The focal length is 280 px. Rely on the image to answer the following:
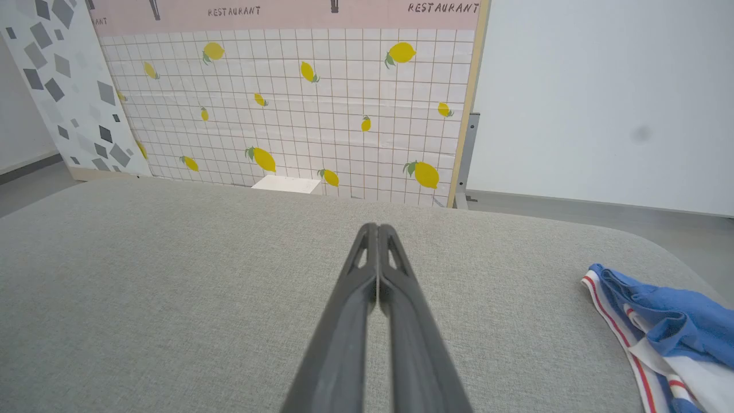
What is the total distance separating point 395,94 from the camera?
0.831m

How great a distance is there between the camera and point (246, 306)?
0.274m

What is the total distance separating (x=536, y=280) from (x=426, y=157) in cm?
63.8

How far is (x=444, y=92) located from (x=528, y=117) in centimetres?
35.0

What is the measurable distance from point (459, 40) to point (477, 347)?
749mm

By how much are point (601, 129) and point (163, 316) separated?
47.37 inches

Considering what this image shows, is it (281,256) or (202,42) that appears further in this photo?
(202,42)

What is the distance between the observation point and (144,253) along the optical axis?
1.115ft

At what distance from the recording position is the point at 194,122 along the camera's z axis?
103.0 centimetres

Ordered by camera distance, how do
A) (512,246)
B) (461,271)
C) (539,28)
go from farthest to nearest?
1. (539,28)
2. (512,246)
3. (461,271)

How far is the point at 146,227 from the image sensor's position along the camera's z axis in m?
0.390

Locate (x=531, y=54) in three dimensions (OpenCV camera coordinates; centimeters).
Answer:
(49.3, -45.8, 85.1)

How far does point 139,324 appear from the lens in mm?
256

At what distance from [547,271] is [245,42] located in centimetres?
96.3

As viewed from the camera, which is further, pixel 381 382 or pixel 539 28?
pixel 539 28

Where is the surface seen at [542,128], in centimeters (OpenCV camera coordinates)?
(58.4, -25.8, 94.8)

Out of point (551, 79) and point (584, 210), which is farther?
point (584, 210)

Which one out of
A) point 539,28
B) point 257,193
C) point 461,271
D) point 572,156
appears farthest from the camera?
point 572,156

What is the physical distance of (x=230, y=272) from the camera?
1.020ft

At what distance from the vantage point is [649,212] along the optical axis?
1004mm

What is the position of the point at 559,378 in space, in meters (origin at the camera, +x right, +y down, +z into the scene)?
(0.151, 0.137, 0.220)

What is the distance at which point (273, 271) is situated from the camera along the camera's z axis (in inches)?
12.38

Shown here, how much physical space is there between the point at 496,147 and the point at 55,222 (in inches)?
44.67
